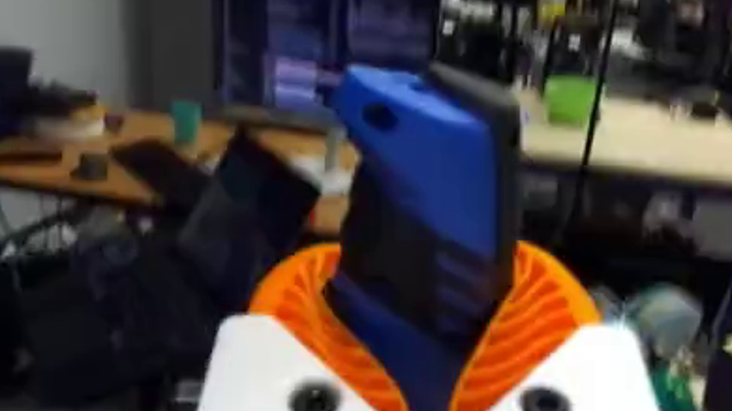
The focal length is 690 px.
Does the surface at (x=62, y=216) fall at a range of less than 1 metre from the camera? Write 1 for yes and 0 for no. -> 0
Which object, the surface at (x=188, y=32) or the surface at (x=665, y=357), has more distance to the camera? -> From the camera's viewpoint, the farther of the surface at (x=188, y=32) and the surface at (x=665, y=357) is the surface at (x=188, y=32).
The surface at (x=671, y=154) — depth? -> The surface at (x=671, y=154) lies at roughly 2.17 metres from the camera.
